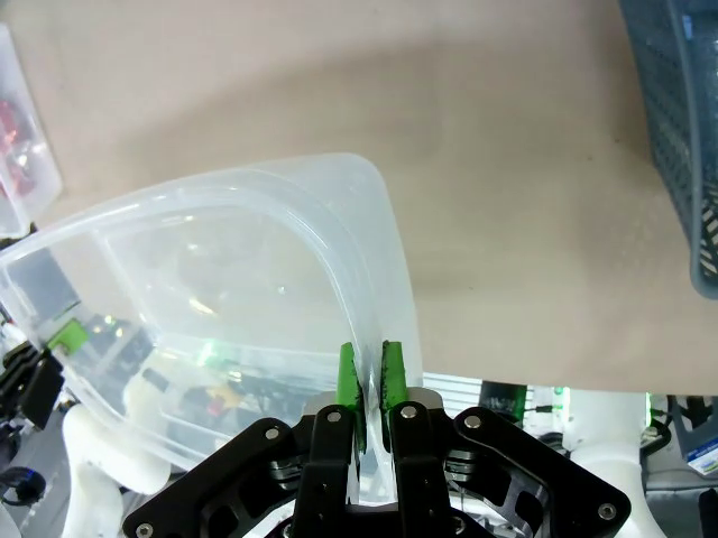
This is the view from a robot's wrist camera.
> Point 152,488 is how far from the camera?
0.591 metres
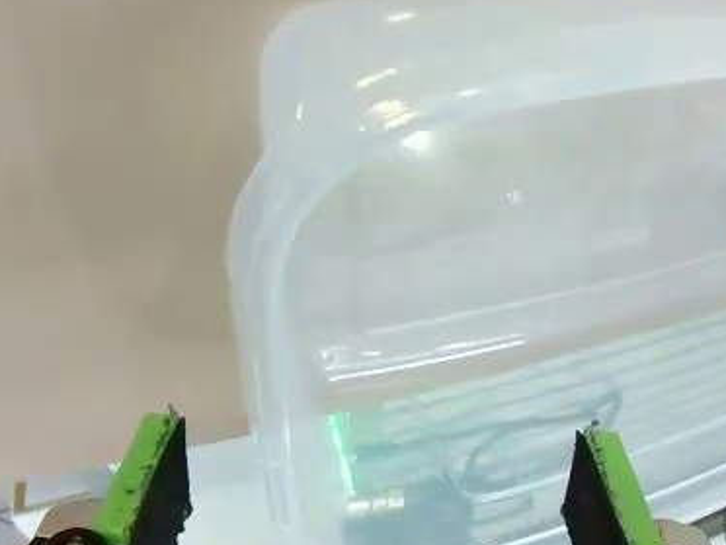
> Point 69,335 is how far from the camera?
0.246 metres
